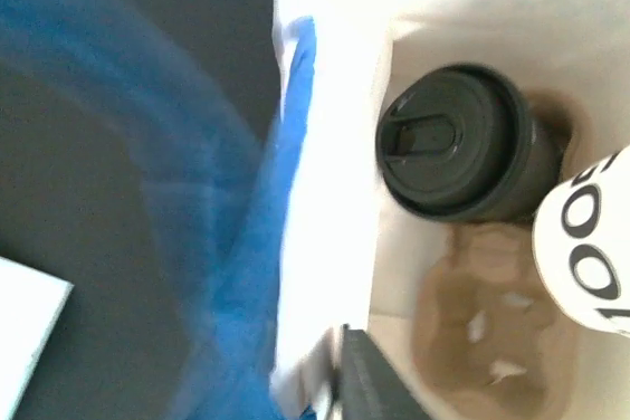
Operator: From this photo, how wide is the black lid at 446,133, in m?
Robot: 0.070m.
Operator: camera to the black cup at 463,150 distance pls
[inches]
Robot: 8.6in.
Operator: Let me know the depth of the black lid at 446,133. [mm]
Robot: 226mm.
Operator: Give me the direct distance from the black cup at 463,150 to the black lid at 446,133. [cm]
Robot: 1.4cm.
